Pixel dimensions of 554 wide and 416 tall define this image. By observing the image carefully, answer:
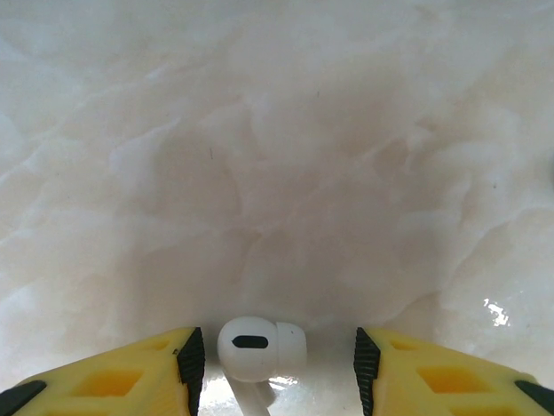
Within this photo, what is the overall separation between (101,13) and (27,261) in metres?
0.067

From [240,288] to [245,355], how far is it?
1.7cm

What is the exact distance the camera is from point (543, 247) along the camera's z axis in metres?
0.087

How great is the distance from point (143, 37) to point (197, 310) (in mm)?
70

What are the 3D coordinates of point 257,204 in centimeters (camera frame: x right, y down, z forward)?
(-0.5, -0.1, 8.9)

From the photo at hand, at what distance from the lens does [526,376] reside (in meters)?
0.064

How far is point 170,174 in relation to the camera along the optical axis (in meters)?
0.089

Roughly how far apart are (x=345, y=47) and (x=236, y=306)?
2.78 inches

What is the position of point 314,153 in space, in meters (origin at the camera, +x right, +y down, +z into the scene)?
(0.009, -0.013, 0.087)

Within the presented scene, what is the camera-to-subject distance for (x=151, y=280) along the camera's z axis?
0.093 m

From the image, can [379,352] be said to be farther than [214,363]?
No

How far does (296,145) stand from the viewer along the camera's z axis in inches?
3.41

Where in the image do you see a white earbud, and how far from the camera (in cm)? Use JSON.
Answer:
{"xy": [260, 347], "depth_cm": 8.3}

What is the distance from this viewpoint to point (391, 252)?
89mm

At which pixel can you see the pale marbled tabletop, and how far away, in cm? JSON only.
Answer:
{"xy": [278, 156], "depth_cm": 8.7}

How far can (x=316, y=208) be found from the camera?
0.089 m

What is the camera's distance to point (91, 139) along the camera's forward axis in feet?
0.291
